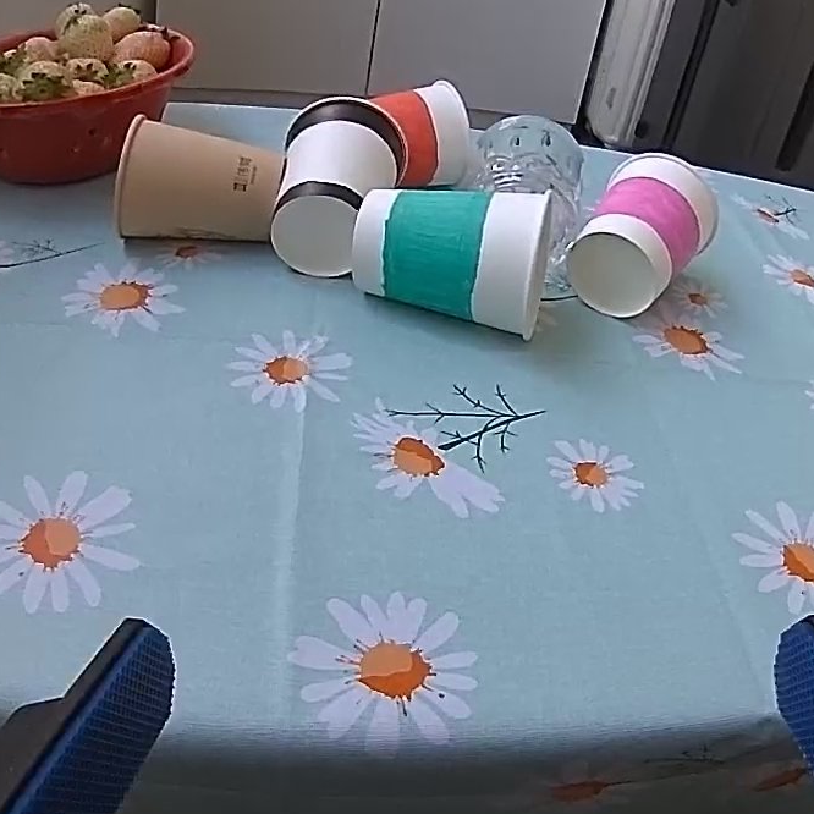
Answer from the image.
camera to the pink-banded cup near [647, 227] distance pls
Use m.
It's 0.393m away.
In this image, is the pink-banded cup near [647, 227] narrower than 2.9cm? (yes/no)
no
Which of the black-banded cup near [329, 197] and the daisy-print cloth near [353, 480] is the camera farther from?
The black-banded cup, it's more distant.
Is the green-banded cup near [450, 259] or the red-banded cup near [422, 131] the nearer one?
That's the green-banded cup.
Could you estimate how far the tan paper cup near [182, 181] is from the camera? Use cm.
The camera is 36.4cm from the tan paper cup near [182, 181].
